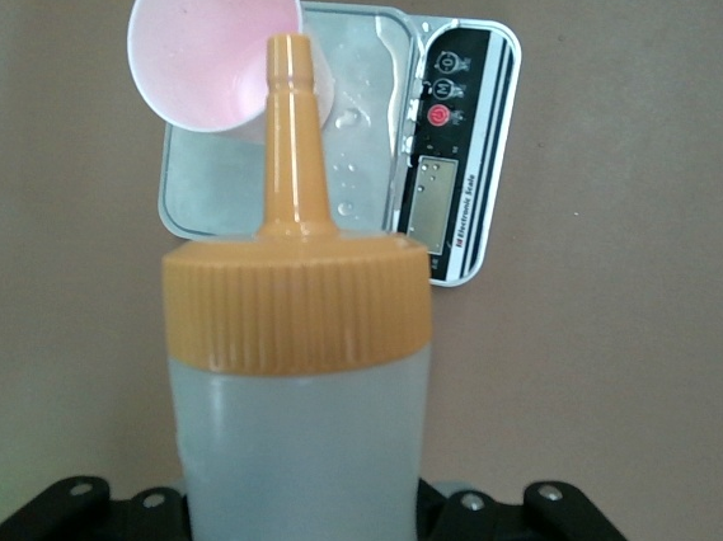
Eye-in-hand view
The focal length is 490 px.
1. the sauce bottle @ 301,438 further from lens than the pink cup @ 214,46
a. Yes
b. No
b.
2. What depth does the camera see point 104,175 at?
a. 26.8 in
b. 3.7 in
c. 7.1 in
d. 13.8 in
d.
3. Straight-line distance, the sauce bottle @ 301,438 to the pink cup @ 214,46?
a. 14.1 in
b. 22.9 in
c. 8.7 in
c.
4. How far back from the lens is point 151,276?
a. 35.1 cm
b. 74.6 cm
a.
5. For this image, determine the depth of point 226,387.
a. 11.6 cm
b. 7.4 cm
b.
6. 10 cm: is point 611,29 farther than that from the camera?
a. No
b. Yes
b.
